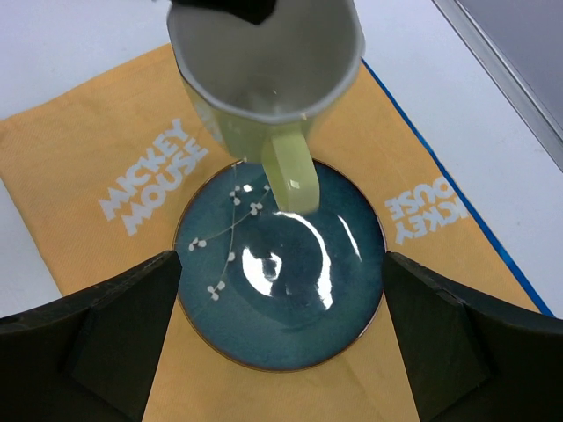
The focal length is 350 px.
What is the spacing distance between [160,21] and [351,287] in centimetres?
37.5

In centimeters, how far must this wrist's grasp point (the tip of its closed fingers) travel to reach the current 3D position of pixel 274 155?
4.5

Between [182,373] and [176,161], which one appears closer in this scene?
[182,373]

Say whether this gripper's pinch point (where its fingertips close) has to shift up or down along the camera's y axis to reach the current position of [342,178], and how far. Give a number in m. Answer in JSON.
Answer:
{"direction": "up", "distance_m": 0.053}

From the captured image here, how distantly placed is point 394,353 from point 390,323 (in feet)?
0.101

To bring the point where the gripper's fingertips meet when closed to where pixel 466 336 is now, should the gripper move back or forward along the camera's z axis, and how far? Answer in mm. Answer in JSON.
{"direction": "back", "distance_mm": 70}

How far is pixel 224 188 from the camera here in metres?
0.354

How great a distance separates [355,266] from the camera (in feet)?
1.165

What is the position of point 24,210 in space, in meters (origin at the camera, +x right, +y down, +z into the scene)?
(-0.257, 0.001, 0.347)

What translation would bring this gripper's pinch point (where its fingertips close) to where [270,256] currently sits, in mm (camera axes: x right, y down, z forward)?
(-8, 27, 208)

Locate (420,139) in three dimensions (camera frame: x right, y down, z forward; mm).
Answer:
(168, -84, 410)

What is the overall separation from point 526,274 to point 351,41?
37.3cm

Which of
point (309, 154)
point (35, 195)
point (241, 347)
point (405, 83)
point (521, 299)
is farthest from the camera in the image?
point (405, 83)

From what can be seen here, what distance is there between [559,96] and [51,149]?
593 mm

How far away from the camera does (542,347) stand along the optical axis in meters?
0.056

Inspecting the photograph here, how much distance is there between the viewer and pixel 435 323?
3.76 inches

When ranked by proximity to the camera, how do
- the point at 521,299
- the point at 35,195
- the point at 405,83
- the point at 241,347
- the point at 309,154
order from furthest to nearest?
1. the point at 405,83
2. the point at 521,299
3. the point at 35,195
4. the point at 241,347
5. the point at 309,154

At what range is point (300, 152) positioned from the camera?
0.151 m

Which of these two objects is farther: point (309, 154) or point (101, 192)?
point (101, 192)

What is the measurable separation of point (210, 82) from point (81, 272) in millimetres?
269

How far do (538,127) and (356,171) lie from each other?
25.4cm

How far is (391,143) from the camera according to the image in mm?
403

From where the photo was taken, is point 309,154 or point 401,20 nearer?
point 309,154

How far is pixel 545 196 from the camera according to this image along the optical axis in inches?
16.22

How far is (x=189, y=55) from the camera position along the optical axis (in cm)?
14.6

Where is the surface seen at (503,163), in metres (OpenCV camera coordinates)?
(0.272, -0.056, 0.415)

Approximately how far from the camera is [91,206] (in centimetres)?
35.5
